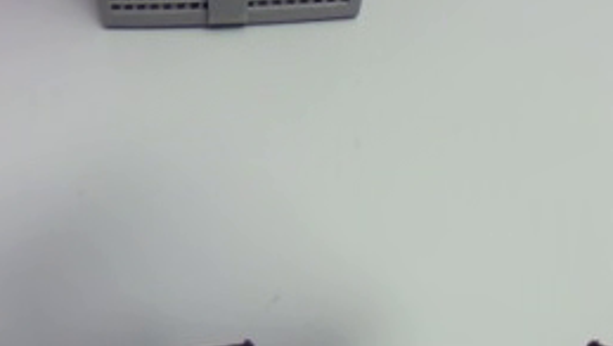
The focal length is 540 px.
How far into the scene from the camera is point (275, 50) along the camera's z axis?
0.28m

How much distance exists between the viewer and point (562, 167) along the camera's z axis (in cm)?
24.9

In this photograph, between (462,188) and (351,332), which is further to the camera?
(462,188)

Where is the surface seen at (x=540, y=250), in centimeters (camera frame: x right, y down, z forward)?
(10.4, 3.4, 22.3)

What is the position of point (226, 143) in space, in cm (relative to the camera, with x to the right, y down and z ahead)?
(-3.7, -1.4, 24.2)

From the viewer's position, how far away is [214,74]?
26.4 cm

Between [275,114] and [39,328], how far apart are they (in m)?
0.14

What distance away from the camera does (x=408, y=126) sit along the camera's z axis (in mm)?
254

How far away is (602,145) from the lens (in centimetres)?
25.9

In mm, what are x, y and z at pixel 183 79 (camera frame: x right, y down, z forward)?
(-62, -46, 261)

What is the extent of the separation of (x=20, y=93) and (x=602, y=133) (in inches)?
12.32

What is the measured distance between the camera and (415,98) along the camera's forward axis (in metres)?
0.26

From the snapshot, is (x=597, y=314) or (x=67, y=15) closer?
(x=597, y=314)

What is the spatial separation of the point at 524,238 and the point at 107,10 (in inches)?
9.41

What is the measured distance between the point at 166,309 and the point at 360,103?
0.13m

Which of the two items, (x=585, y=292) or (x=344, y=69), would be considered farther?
(x=344, y=69)

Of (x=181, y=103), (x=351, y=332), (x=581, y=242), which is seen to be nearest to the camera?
(x=351, y=332)

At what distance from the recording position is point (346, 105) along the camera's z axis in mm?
258

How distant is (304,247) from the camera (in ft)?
0.71

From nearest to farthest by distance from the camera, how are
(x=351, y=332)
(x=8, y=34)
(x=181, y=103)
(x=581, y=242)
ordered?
1. (x=351, y=332)
2. (x=581, y=242)
3. (x=181, y=103)
4. (x=8, y=34)

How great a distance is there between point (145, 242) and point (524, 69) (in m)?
0.22

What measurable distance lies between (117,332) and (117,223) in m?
0.05

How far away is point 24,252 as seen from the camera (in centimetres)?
20.8
